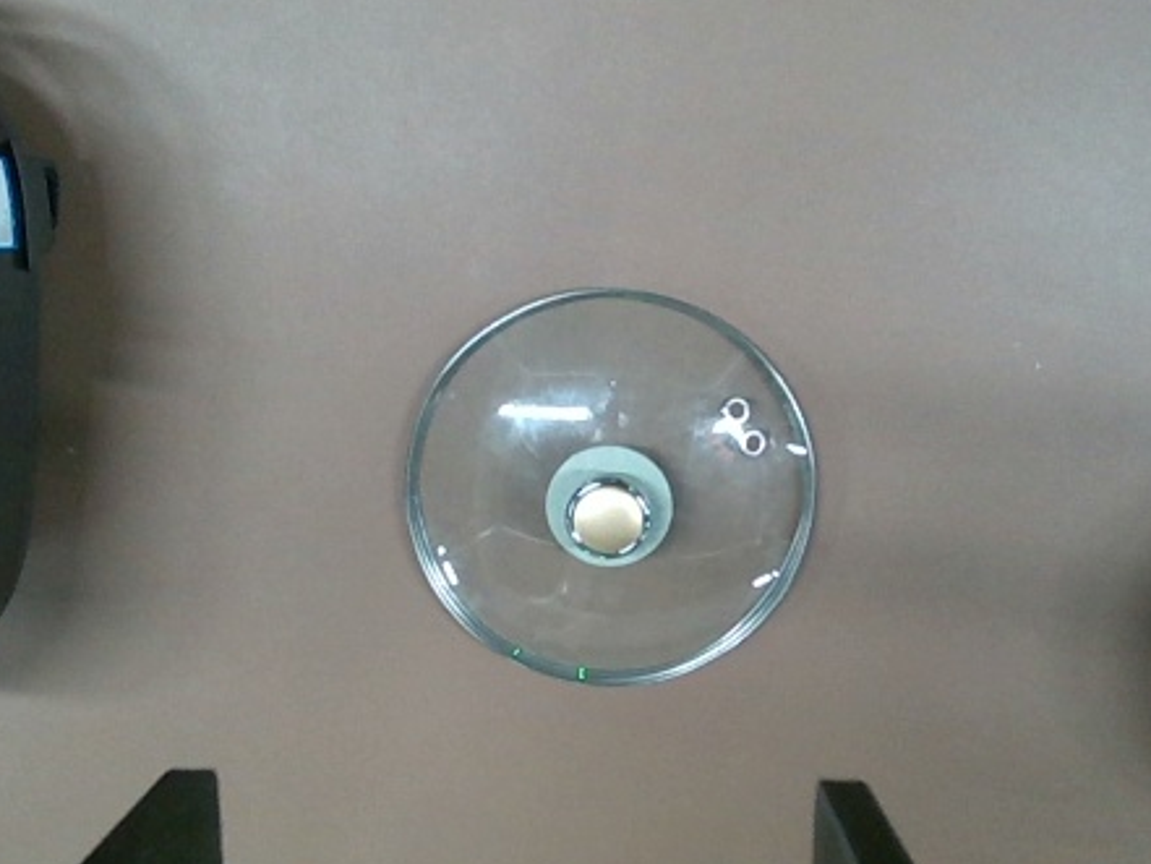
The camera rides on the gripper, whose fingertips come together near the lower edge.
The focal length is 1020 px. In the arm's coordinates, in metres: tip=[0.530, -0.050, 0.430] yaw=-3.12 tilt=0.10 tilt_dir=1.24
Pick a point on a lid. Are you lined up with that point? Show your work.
Lid: pixel (612, 473)
Going straight down, the gripper lands at: (591, 423)
Gap right in the image ≈ 0.012 m
Gap up in the image ≈ -0.023 m
Image right, in the arm's axes = (cos(yaw), sin(yaw)) = (cos(-3.12), sin(-3.12)) = (-1.000, -0.022)
Image up, in the arm's axes = (-sin(yaw), cos(yaw)) = (0.022, -1.000)
Move = gap right × image right + gap up × image up = 0.012 × (-1.000, -0.022) + (-0.023) × (0.022, -1.000) = (-0.013, 0.023) m
New position = tip + move = (0.530, -0.050) + (-0.013, 0.023) = (0.517, -0.027) m
Length of the move = √((-0.013)² + 0.023²) = 0.026 m
Lined up (within 0.02 m)? 0.026 ≥ 0.02, so no
